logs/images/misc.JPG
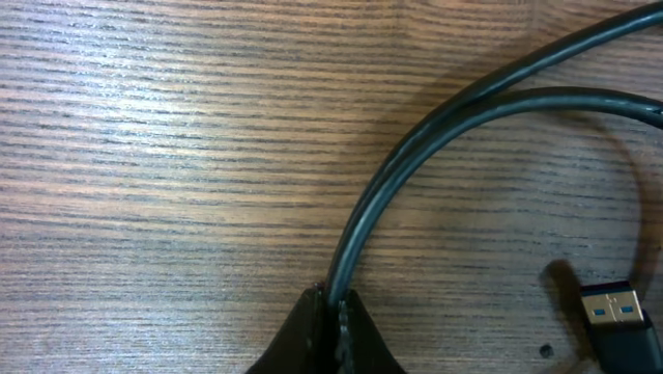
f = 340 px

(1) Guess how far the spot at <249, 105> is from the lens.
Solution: 9.0 cm.
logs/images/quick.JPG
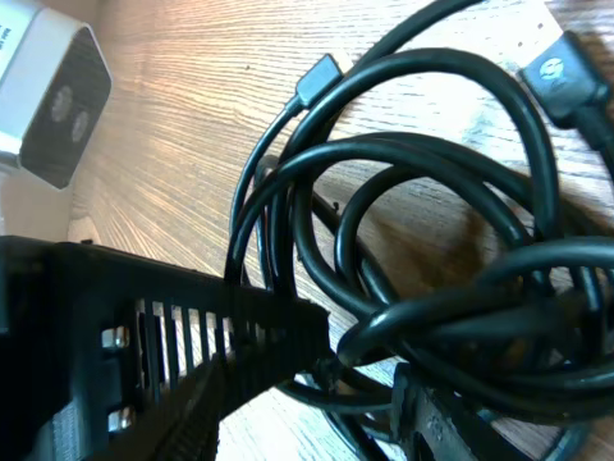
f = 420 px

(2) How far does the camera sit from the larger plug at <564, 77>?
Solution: 10.1 cm.
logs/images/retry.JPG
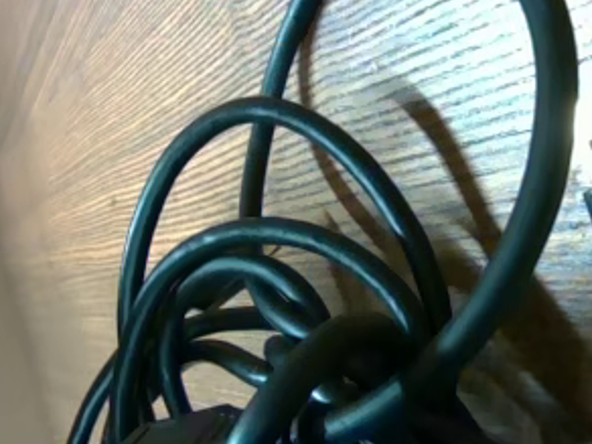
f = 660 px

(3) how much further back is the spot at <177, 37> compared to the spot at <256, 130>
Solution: 4.9 cm.
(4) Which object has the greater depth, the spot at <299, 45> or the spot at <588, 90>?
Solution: The spot at <299, 45>.
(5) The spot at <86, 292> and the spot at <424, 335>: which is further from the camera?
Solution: The spot at <86, 292>.
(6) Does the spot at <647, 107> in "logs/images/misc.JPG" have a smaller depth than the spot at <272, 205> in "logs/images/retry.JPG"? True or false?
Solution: True.
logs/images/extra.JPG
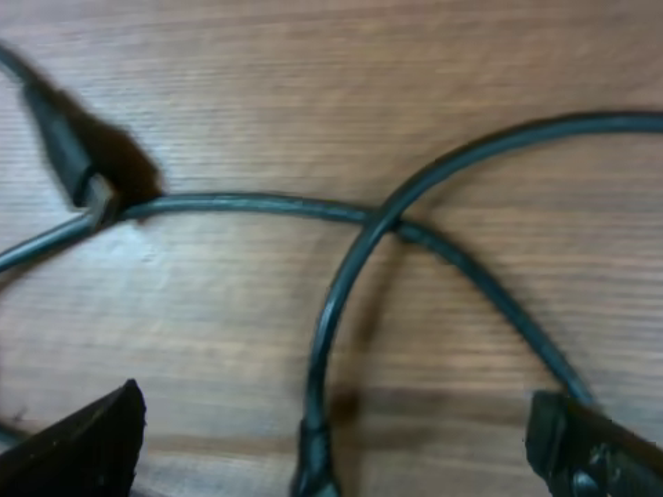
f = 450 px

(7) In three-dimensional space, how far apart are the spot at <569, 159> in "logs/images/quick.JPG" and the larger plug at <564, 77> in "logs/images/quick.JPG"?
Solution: 2.2 cm.
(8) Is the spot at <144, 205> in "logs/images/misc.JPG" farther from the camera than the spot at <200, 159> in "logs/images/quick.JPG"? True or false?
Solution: False.
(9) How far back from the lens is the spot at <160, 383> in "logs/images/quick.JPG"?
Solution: 11.0 cm.
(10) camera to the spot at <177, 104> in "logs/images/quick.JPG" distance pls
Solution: 32.9 cm.
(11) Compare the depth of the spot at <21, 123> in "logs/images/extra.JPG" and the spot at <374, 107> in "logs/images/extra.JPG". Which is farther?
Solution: The spot at <21, 123> in "logs/images/extra.JPG".
